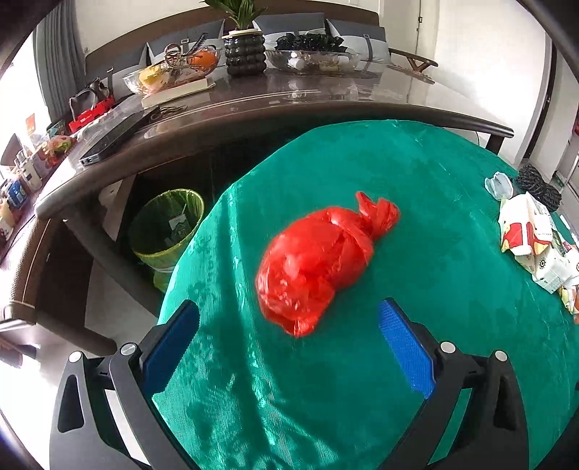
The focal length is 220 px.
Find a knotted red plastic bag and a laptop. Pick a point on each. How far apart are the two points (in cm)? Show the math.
Knotted red plastic bag: at (318, 260), depth ≈ 10.6 cm
Laptop: at (116, 136), depth ≈ 23.1 cm
Offset in the image plane ≈ 32.6 cm
Depth offset = 23.1 − 10.6 = 12.5 cm
Straight-line distance = √(offset in the image plane² + depth offset²) = √(32.6² + 12.5²) = 34.9 cm
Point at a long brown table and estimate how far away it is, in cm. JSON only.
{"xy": [290, 105], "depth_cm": 25.7}
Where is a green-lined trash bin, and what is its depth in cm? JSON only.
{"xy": [167, 224], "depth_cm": 56.9}
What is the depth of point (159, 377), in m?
0.061
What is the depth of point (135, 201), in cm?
50.2
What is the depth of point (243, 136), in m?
0.256
